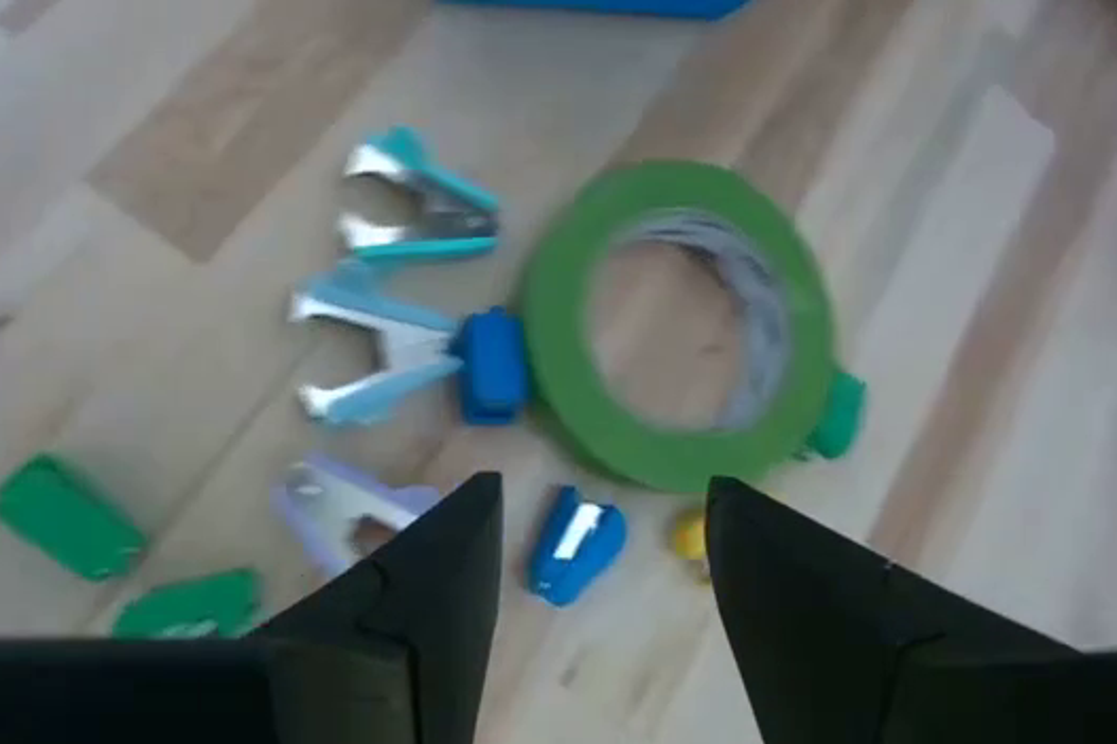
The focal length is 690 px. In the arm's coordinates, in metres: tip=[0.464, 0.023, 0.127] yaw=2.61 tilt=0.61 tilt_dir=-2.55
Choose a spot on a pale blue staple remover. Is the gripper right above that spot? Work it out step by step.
Pale blue staple remover: at (452, 232)
Going straight down, the gripper lands at: (459, 507)
Offset right in the picture: about -0.007 m
Offset up in the picture: about 0.093 m
Picture right, in the arm's axes = (cos(yaw), sin(yaw)) = (cos(2.61), sin(2.61)) = (-0.862, 0.507)
Picture up, in the arm's axes = (-sin(yaw), cos(yaw)) = (-0.507, -0.862)
Move = offset right * picture right + offset up * picture up = -0.007 * (-0.862, 0.507) + 0.093 * (-0.507, -0.862) = (-0.041, -0.084) m
New position = tip + move = (0.464, 0.023) + (-0.041, -0.084) = (0.423, -0.061) m
Distance to move = sqrt((-0.041)^2 + (-0.084)^2) = 0.093 m
Lined up (within 0.02 m)? 0.093 >= 0.02, so no
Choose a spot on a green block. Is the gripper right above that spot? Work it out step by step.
Green block: at (54, 509)
Going straight down, the gripper lands at: (459, 507)
Offset right in the picture: about -0.115 m
Offset up in the picture: about -0.002 m
Picture right, in the arm's axes = (cos(yaw), sin(yaw)) = (cos(2.61), sin(2.61)) = (-0.862, 0.507)
Picture up, in the arm's axes = (-sin(yaw), cos(yaw)) = (-0.507, -0.862)
Move = offset right * picture right + offset up * picture up = -0.115 * (-0.862, 0.507) + (-0.002) * (-0.507, -0.862) = (0.100, -0.057) m
New position = tip + move = (0.464, 0.023) + (0.100, -0.057) = (0.564, -0.034) m
Distance to move = sqrt(0.100^2 + (-0.057)^2) = 0.115 m
Lined up (within 0.02 m)? 0.115 >= 0.02, so no
